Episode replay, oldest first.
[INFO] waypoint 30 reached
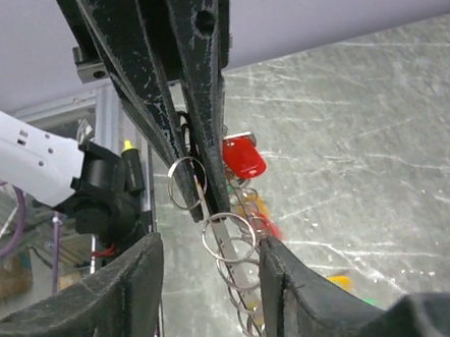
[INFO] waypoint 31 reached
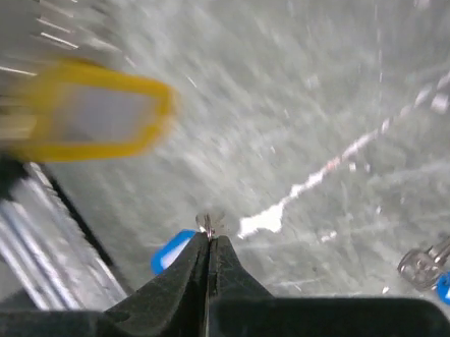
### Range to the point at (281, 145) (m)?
0.265 m

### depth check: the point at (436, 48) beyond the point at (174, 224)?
no

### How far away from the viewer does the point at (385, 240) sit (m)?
0.247 m

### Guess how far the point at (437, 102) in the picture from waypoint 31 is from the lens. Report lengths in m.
0.230 m

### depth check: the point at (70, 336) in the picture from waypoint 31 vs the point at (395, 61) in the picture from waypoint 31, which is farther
the point at (395, 61) in the picture from waypoint 31

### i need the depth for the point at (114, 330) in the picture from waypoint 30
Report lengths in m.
0.082 m

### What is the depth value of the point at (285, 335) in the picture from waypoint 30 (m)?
0.093 m

